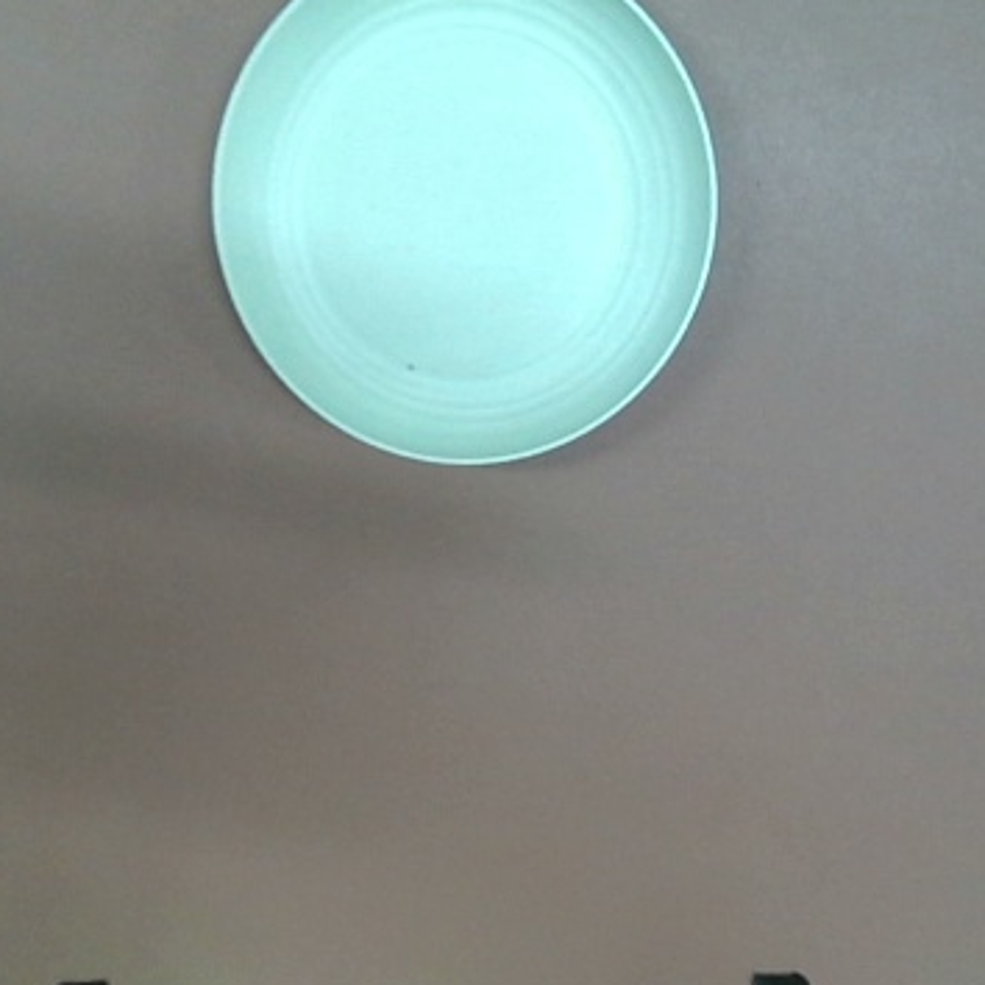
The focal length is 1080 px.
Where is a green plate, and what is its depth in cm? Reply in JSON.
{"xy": [463, 201], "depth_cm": 49.7}
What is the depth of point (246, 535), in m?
0.560
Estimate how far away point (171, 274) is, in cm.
51.5
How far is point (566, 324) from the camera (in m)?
0.513
